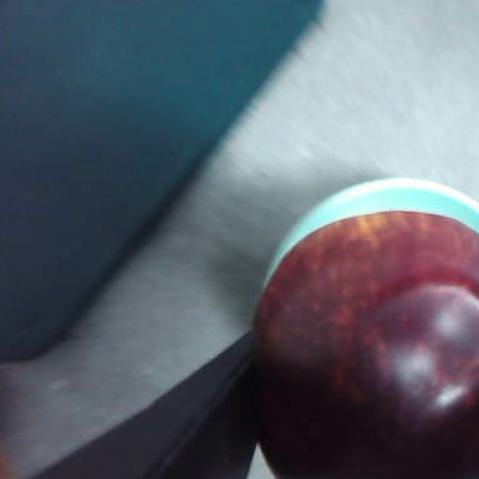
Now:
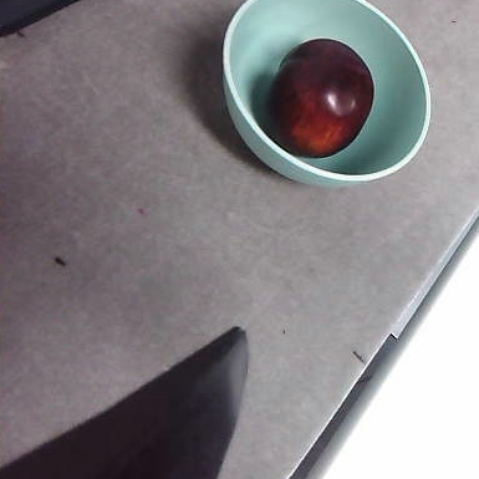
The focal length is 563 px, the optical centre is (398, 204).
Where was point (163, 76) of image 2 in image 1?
[225, 325]
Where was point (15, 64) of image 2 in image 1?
[74, 373]
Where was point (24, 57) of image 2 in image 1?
[81, 362]
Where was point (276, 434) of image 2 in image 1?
out of view
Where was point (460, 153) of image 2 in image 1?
out of view
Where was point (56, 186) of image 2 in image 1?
out of view
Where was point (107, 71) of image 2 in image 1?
[166, 344]
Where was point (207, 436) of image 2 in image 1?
on the gripper
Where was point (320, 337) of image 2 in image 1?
out of view
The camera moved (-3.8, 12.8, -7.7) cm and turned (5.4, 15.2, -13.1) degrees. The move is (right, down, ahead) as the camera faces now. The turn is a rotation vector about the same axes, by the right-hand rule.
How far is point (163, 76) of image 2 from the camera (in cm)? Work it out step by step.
Same point in image 1: (225, 325)
Lens distortion: small
Corrected for the turn = (225, 325) rotated by (-5.4, -15.2, 13.1) degrees = (2, 334)
Parallax in y = 334 − 76 = 258 px
Pixels from centre = 334 − 204 = 130 px
Depth = (focal length × move down − pixels from centre × move ahead) / parallax = (563 × 12.8 − 130 × (-7.7)) / 258 = (7206.4 − (-1001)) / 258 = 8207.4 / 258 = 31.8 cm
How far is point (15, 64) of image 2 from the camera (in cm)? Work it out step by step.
Same point in image 1: (74, 373)
Lens distortion: small
Corrected for the turn = (74, 373) rotated by (-5.4, -15.2, 13.1) degrees = (-232, 361)
Parallax in y = 361 − 64 = 297 px
Pixels from centre = 361 − 204 = 157 px
Depth = (focal length × move down − pixels from centre × move ahead) / parallax = (563 × 12.8 − 157 × (-7.7)) / 297 = (7206.4 − (-1208.9)) / 297 = 8415.3 / 297 = 28.3 cm
